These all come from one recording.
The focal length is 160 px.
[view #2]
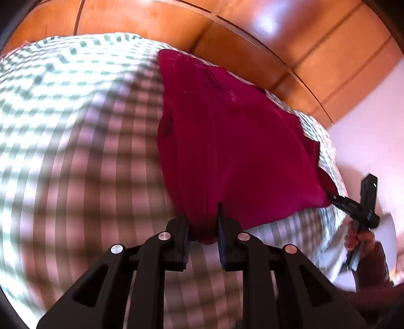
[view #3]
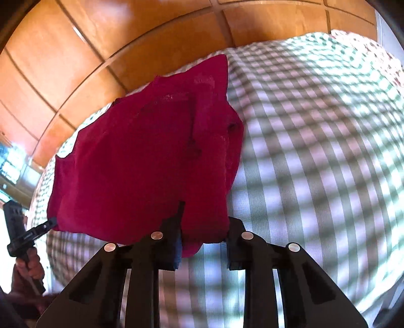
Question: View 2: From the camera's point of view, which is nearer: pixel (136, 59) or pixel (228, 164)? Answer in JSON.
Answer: {"result": "pixel (228, 164)"}

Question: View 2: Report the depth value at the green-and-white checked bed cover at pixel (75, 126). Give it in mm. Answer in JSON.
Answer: {"result_mm": 116}

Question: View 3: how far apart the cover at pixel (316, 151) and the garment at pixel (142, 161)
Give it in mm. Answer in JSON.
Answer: {"result_mm": 177}

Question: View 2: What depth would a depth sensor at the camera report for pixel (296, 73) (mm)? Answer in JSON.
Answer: {"result_mm": 461}

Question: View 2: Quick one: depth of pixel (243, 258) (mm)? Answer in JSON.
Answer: {"result_mm": 65}

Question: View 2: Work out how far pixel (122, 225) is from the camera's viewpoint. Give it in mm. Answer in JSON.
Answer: {"result_mm": 104}

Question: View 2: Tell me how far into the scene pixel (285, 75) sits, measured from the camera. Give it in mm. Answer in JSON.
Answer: {"result_mm": 480}

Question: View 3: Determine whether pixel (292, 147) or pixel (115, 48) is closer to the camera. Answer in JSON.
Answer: {"result": "pixel (292, 147)"}

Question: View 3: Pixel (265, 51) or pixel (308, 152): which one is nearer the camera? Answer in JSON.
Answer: {"result": "pixel (308, 152)"}

